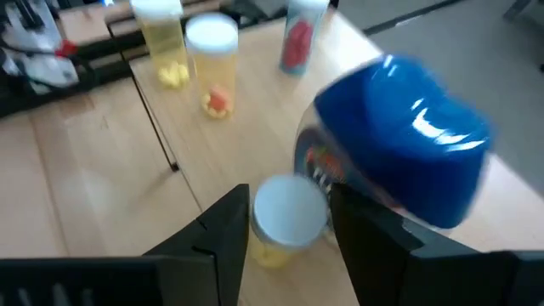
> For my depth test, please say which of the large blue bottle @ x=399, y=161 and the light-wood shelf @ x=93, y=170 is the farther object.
The light-wood shelf is farther.
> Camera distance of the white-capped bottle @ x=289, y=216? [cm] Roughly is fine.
It's roughly 10 cm from the lens.
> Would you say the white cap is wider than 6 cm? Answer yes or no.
No.
